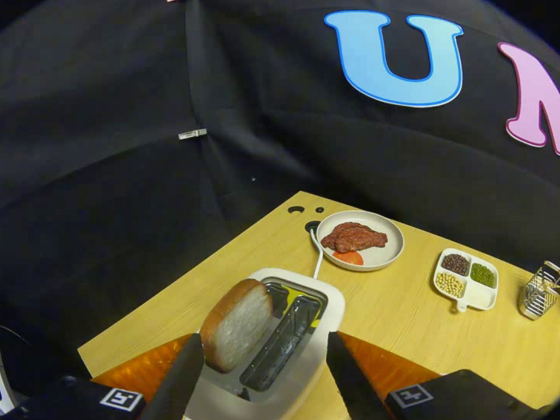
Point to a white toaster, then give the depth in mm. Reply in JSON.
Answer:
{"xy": [308, 312], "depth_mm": 224}

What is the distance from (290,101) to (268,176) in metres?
0.325

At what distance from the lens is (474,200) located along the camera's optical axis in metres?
0.503

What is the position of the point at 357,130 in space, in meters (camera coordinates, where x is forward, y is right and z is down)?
(0.627, 0.208, -0.248)

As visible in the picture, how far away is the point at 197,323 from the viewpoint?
0.372 m

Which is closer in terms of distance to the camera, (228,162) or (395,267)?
(395,267)

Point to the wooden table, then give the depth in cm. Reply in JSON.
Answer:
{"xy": [462, 351], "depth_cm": 27.7}

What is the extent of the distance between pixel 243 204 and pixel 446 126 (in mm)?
756

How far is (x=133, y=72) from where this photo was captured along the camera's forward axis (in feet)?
1.819

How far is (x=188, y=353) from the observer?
104 mm

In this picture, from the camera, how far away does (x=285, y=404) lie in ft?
0.440

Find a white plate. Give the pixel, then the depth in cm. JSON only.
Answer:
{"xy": [385, 254], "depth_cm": 52.1}

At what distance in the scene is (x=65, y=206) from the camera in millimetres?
517

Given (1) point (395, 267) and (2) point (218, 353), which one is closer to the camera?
(2) point (218, 353)

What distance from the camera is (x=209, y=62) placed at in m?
0.691

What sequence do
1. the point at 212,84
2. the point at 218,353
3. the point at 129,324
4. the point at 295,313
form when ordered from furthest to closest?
the point at 212,84 > the point at 129,324 > the point at 295,313 > the point at 218,353

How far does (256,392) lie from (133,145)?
0.766 metres

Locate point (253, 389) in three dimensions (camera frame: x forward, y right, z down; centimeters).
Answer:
(14.8, -1.9, 15.9)

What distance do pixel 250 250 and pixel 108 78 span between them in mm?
698

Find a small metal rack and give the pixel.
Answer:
[539, 290]

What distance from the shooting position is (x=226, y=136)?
0.827m
